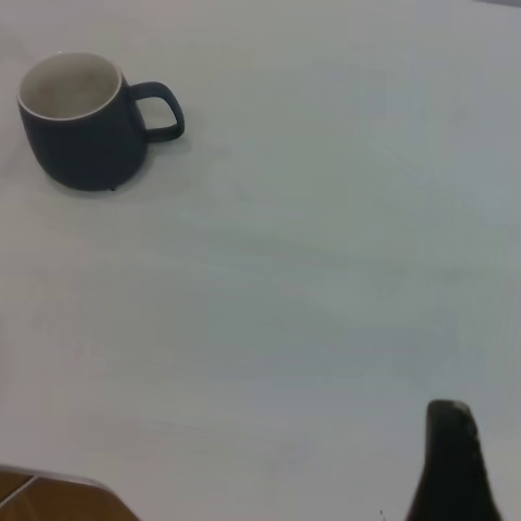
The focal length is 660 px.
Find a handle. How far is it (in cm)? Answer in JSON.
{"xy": [150, 89], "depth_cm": 53.7}
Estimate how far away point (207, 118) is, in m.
0.612
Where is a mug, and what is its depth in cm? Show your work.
Pixel: (88, 135)
Endpoints: (37, 160), (127, 83)
Apparent size = √((127 - 37)² + (160 - 83)²) = 118 px
Actual size ≈ 9.9 cm
Distance from the camera = focal length · actual size / apparent size = 660 · 9.9 / 118 = 55.4 cm
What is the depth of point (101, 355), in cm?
48.8
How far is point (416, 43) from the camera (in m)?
0.675
